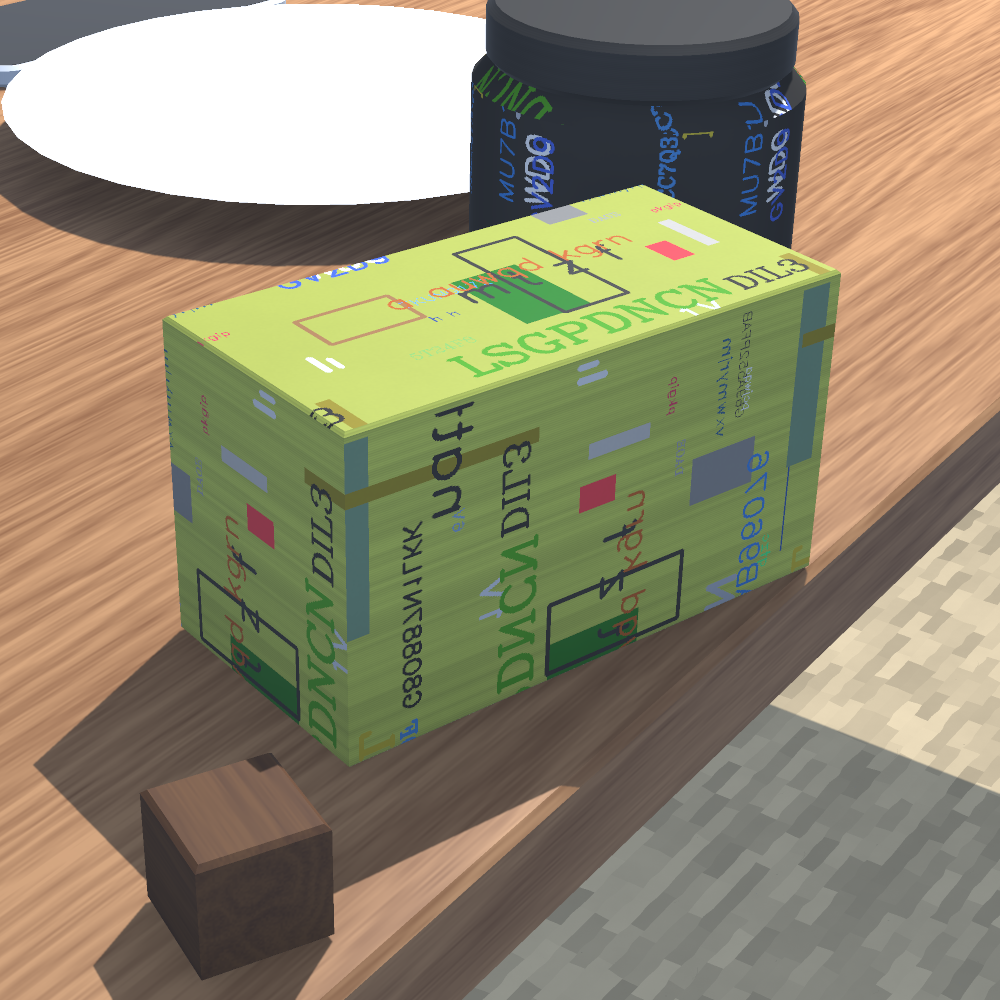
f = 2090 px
Tell me the distance from the viewpoint to the spot at pixel (441, 507). Measure in metres. Round it. Leave out the unit.
Answer: 0.40
How far is the box at (492, 457) from where the picture was taken, in metres? Round it. Leave out the unit.
Answer: 0.40
How far away does the spot at pixel (630, 307) sit from the point where this was shot, in metres? Round it. Leave out the unit.
Answer: 0.42
distance from camera to the spot at pixel (702, 570), in metres? Round it. Leave out the unit.
Answer: 0.45
Is it the case that the plate at (262, 104) is closer to the camera than the cube at (238, 864)?
Answer: No.
What's the straight distance from the box at (492, 457) over to the cube at (238, 864), in metres? Round it. Leave out the unit.
Answer: 0.10
